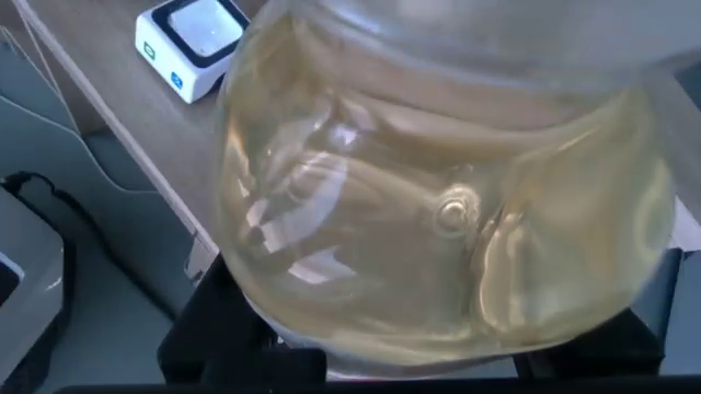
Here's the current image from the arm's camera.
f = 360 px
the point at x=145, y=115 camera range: 427 mm
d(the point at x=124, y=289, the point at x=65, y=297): 127 mm
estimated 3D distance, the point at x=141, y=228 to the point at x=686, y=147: 1156 mm
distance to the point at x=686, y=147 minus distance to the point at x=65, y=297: -475 mm
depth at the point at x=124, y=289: 946 mm
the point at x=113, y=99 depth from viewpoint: 418 mm
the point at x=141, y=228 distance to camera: 999 mm
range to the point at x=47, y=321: 801 mm
